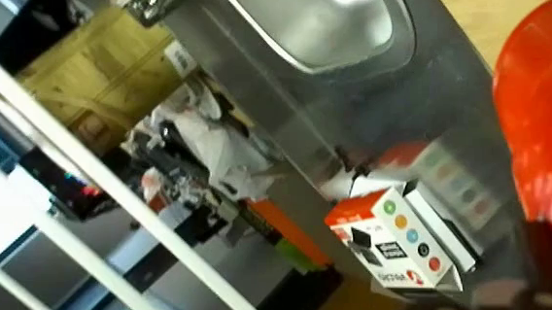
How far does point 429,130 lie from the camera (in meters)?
0.97

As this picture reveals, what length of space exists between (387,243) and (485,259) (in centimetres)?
16.3

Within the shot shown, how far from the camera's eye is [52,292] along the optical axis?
5.61m

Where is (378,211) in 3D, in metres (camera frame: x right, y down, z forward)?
(0.149, 0.082, 1.031)

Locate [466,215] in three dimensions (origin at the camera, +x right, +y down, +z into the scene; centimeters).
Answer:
(28.8, 9.0, 104.8)

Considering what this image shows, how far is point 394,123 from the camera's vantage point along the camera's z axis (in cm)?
100.9

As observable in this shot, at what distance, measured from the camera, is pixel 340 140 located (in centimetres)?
114.8

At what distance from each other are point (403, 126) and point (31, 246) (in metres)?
4.96

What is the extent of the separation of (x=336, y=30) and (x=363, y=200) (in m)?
0.29

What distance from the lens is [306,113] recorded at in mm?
1154

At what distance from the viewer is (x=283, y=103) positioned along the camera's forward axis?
1.19 m

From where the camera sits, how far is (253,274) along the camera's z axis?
4.62 meters

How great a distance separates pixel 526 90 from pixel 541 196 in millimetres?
37

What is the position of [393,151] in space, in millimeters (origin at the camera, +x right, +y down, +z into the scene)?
(178, -7, 1077)

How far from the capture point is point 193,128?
1.82 metres

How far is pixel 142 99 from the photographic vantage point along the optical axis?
1.88 meters
